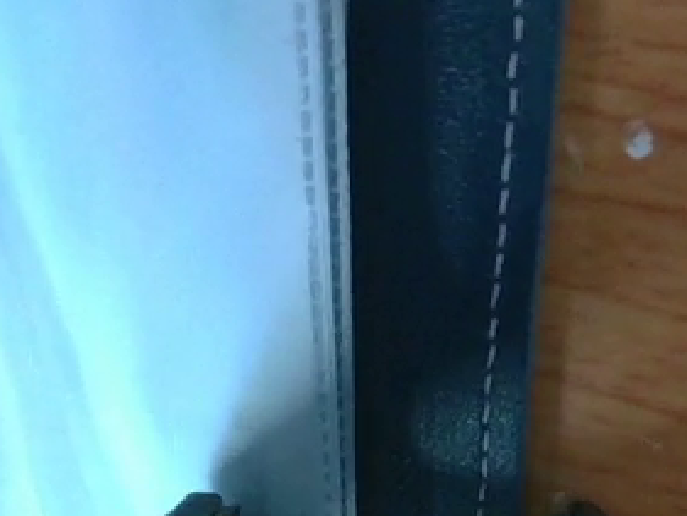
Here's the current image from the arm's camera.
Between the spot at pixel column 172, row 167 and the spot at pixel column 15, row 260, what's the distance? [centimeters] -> Best guess: 2.4 centimeters.
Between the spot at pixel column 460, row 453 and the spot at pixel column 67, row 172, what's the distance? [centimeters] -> Best guess: 4.8 centimeters.
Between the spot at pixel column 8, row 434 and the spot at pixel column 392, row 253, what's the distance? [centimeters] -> Best guess: 5.2 centimeters.
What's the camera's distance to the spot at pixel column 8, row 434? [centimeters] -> Maybe 11.3 centimeters.
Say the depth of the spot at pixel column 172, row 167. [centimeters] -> It's roughly 9.0 centimeters from the lens.
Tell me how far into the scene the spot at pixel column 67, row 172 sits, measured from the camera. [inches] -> Around 3.8 inches.
